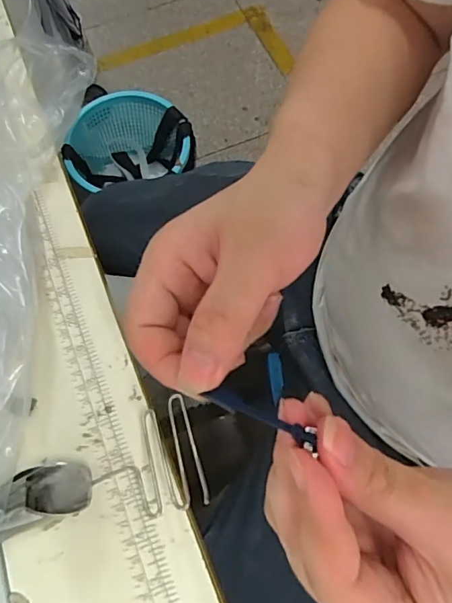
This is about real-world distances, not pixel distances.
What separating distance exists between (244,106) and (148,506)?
1133 mm

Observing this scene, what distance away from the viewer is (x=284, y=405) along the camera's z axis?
19.9cm

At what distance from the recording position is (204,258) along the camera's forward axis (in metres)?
0.213

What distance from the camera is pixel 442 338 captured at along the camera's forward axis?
302 mm

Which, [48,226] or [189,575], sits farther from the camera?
[48,226]

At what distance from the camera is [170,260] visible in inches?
8.30

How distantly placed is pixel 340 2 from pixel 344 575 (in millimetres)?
337

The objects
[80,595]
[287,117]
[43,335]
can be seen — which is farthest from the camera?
[43,335]

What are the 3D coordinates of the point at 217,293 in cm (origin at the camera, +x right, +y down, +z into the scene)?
(-0.6, -0.5, 19.8)

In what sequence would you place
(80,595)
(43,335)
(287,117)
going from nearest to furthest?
(287,117)
(80,595)
(43,335)

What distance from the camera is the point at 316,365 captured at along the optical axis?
478mm

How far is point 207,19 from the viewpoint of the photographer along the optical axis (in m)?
1.294

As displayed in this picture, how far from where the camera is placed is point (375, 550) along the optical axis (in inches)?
8.42

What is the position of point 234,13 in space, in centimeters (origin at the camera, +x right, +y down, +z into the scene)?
(1.5, -88.0, 131.0)

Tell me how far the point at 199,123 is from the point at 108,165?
0.293 meters

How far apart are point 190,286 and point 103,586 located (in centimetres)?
21.0

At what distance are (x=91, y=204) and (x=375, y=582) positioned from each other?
501 millimetres

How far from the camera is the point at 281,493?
0.656 ft

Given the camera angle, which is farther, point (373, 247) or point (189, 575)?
point (373, 247)

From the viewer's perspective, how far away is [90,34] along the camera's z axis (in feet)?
4.053

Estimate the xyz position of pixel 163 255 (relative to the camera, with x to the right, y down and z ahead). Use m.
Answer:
(-0.032, -0.023, 0.211)

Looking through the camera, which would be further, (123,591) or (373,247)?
(373,247)

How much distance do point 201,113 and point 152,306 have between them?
44.09 inches
